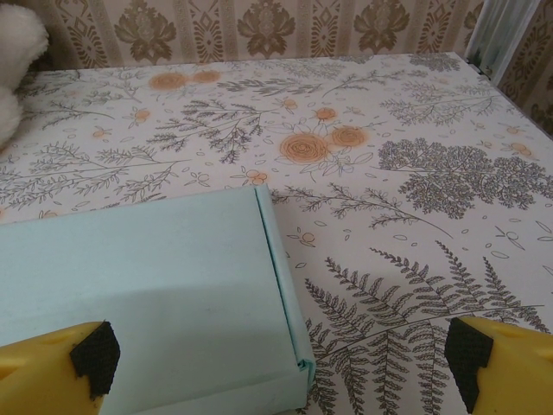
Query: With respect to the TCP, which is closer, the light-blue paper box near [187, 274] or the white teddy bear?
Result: light-blue paper box
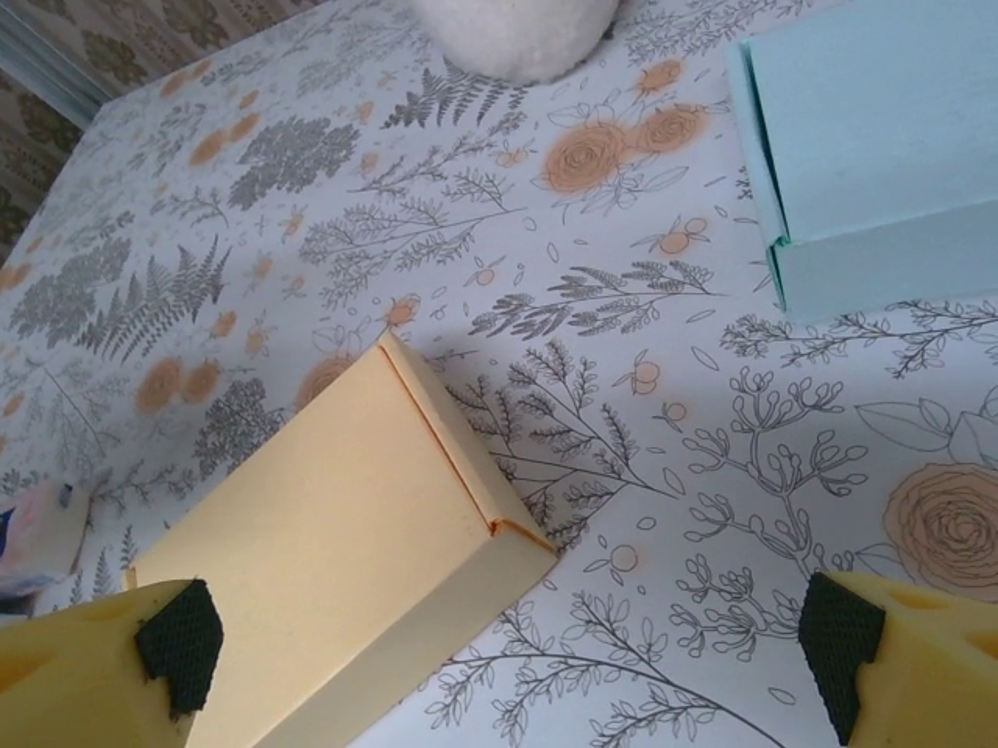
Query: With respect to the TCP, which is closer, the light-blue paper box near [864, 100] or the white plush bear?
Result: light-blue paper box
